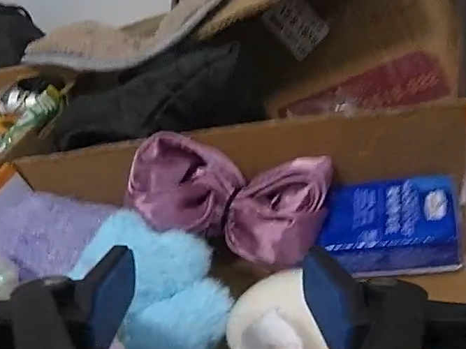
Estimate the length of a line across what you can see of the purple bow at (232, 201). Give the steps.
Actual size ≈ 10.4 cm
Endpoints: (127, 185), (324, 216)
Size in pixels = √((324 − 127)² + (216 − 185)²) = 199 px
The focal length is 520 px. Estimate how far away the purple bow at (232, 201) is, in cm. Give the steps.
Distance = focal length × actual size ÷ size in pixels = 520 × 10.4 ÷ 199 = 27.2 cm
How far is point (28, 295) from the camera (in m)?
0.088
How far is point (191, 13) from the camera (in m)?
0.414
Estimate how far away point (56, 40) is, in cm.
50.2
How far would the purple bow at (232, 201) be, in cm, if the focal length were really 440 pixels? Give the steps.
Distance = focal length × actual size ÷ size in pixels = 440 × 10.4 ÷ 199 = 23.0 cm
